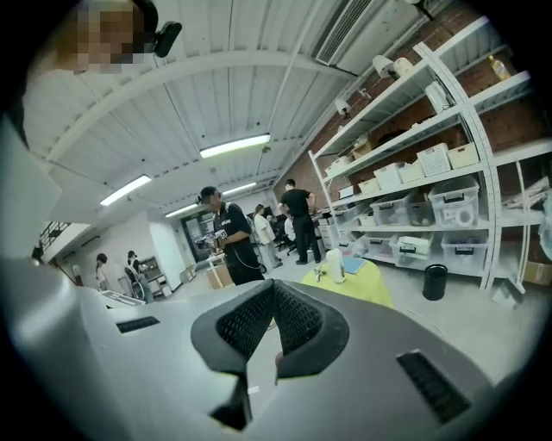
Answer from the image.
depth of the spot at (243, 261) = 123 cm
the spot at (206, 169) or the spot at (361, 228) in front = The spot at (361, 228)
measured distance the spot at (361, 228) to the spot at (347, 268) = 112 cm
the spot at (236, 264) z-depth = 123 cm
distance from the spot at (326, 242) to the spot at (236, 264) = 216 cm
